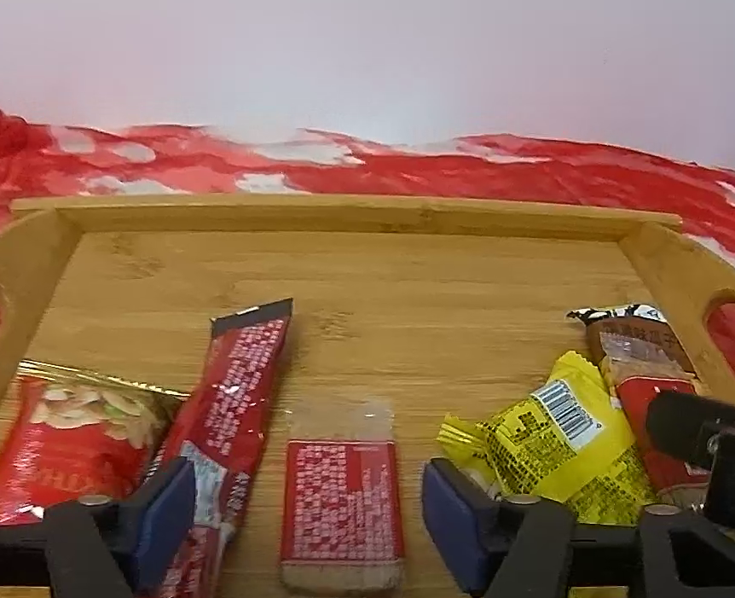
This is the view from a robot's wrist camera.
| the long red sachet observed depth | 208 millimeters |
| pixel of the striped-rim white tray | not found |
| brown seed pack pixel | column 658, row 334 |
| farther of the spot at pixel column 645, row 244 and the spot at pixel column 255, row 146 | the spot at pixel column 255, row 146 |
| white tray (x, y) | no white tray in this image |
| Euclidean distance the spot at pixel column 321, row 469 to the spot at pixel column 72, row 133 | 398 millimeters |
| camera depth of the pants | no pants in this image |
